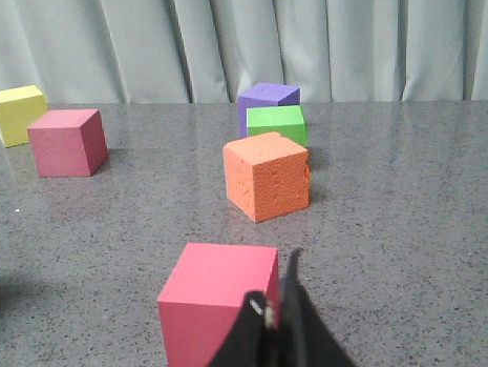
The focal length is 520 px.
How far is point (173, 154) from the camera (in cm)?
64.0
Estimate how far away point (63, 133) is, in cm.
56.7
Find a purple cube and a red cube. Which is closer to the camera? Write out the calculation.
Purple cube: at (263, 94), depth ≈ 64.5 cm
Red cube: at (67, 141), depth ≈ 57.1 cm
Comparison: 57.1 < 64.5
Answer: red cube
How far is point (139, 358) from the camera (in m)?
0.339
